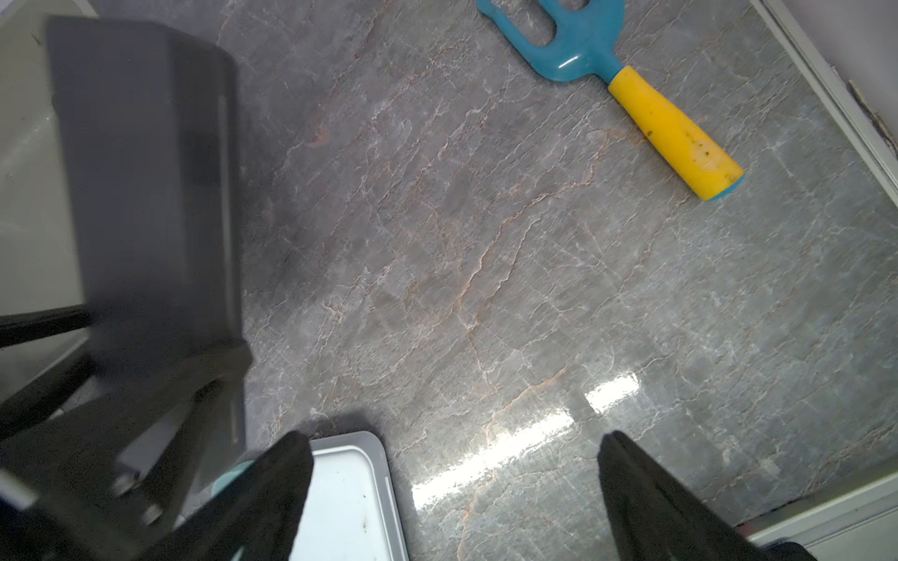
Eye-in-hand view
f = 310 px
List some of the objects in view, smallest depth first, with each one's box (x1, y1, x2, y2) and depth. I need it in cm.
- garden fork: [477, 0, 745, 201], 22.3 cm
- white tray: [213, 432, 408, 561], 23.3 cm

